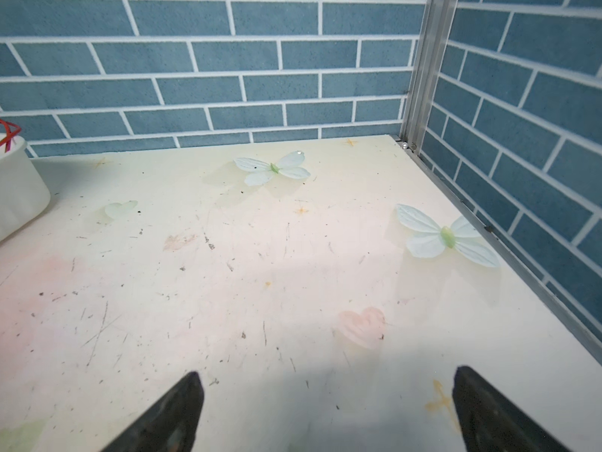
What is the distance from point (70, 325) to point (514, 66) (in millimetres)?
480

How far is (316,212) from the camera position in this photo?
29.3cm

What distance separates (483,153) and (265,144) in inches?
12.76

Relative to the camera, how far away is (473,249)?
23.7 cm

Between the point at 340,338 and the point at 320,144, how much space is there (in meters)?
0.320

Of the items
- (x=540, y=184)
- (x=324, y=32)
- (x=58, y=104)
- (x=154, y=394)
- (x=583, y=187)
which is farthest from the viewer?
(x=58, y=104)

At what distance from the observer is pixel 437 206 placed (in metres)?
0.292

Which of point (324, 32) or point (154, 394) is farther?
point (324, 32)

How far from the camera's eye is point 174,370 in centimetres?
17.4

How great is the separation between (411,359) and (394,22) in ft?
1.453

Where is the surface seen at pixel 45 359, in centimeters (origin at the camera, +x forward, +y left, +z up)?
(18.7, 17.2, -8.5)

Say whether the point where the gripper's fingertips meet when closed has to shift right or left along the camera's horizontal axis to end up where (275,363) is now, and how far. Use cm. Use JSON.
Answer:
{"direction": "left", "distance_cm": 2.5}

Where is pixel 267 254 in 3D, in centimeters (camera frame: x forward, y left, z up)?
(24.7, 3.0, -2.7)

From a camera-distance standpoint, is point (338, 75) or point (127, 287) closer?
point (127, 287)

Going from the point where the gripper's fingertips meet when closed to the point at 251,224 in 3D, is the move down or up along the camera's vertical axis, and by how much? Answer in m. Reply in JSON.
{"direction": "up", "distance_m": 0.055}

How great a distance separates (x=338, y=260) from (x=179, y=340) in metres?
0.140

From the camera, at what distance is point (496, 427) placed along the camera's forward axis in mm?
62

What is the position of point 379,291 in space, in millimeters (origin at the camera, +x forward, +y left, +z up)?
(209, -68, -52)

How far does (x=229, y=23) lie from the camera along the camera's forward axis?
1.231 feet

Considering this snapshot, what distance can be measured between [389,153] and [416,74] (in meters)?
0.144

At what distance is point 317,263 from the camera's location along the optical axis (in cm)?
23.6

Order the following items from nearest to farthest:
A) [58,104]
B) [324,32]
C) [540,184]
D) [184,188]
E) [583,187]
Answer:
[583,187]
[540,184]
[184,188]
[324,32]
[58,104]

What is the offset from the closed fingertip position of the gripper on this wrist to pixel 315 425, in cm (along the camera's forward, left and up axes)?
(5.2, -0.1, -5.5)

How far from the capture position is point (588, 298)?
21.2cm

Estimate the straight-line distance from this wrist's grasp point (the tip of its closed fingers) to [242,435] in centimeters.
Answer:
8.7

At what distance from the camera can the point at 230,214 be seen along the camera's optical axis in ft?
0.973

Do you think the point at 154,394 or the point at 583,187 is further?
the point at 583,187
